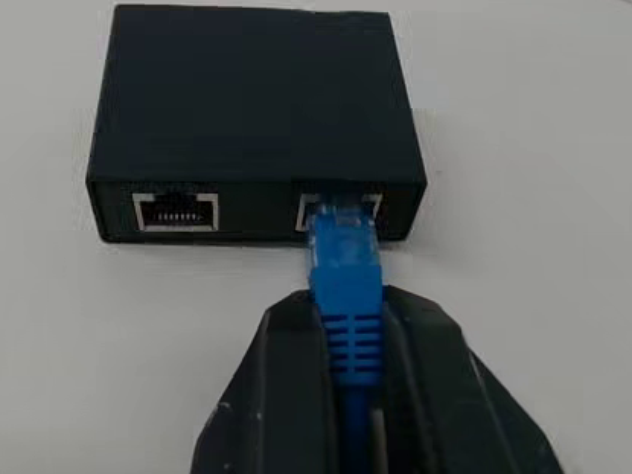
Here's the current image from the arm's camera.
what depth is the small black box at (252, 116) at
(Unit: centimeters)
11.0 centimeters
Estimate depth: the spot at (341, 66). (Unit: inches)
4.7 inches
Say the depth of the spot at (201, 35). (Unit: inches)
4.8 inches
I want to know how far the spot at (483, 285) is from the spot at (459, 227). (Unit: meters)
0.014 meters
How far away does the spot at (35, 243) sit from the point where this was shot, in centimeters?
11.3 centimeters
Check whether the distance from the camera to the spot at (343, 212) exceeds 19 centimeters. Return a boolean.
false
